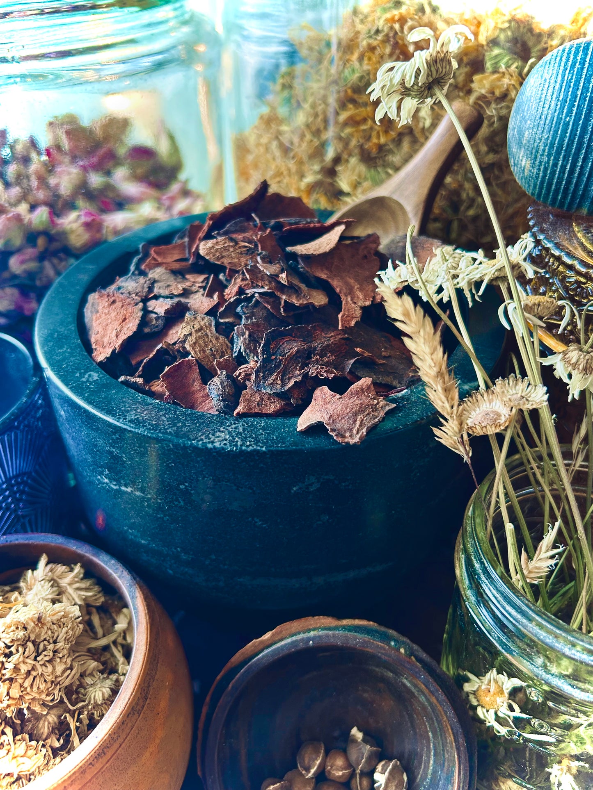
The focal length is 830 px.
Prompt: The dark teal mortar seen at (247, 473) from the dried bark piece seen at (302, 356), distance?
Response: 1.7 in.

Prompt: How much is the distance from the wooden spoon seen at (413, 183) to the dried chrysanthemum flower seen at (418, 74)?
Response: 4.5 in.

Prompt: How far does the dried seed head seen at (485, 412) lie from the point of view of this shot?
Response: 6.9 in.

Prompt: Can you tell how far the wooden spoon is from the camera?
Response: 11.7 in.

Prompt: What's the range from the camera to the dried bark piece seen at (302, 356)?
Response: 9.7 in.

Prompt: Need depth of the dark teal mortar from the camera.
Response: 8.8 in.

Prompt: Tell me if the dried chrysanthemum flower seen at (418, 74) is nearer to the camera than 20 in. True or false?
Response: True.

